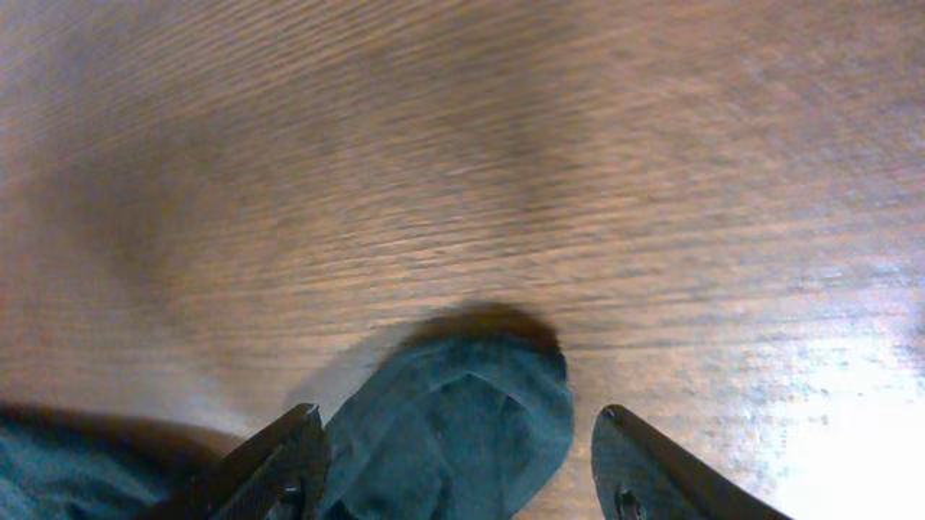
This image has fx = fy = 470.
the dark fabric at x=451, y=432 forward offset from the gripper tips along the gripper's axis:
5.1 centimeters
the dark fabric at x=451, y=432 vert. offset from the gripper axis, wrist cam:
down by 5.1 centimeters
